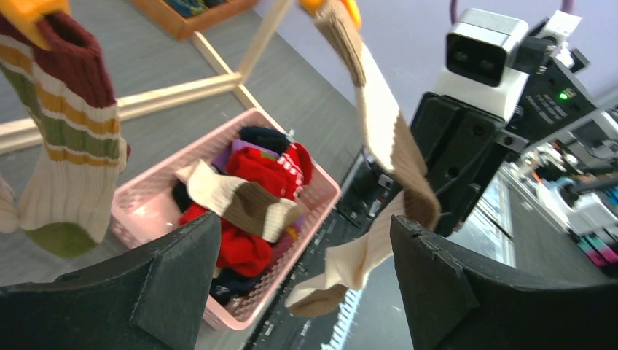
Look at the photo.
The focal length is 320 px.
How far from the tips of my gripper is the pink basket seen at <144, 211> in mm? 353 mm
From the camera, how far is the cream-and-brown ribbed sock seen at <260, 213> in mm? 441 mm
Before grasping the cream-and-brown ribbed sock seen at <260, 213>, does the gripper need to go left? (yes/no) yes
